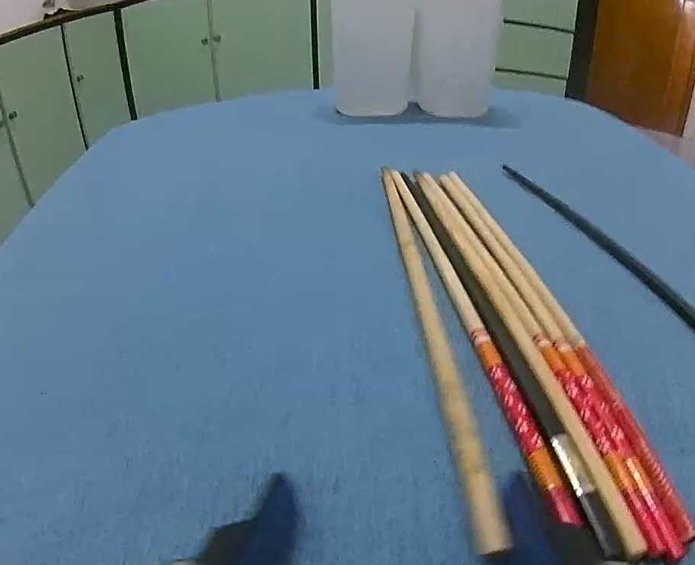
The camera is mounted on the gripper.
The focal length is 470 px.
The camera sees the surface at <83, 484> at a depth of 0.125 m.
The camera sees the surface at <378, 401> at a depth of 0.146 m.
The camera sees the surface at <575, 279> at a depth of 0.197 m.
